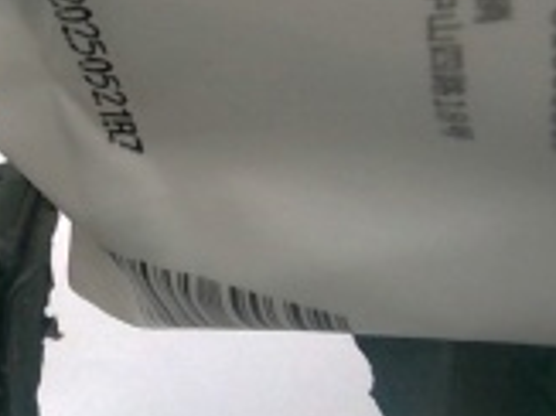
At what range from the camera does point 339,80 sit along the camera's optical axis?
0.065 metres

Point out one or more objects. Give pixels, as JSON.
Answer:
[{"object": "packet", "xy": [434, 18]}]

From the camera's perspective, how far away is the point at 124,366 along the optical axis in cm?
25.6

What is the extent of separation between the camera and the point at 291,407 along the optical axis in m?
0.227

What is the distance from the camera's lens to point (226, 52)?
0.215 ft

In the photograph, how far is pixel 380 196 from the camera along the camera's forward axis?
69mm

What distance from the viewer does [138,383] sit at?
0.247m

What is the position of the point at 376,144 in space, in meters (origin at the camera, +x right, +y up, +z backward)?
(0.008, 0.006, -0.067)

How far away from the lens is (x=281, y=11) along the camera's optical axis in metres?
0.063

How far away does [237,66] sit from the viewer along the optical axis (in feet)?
0.217
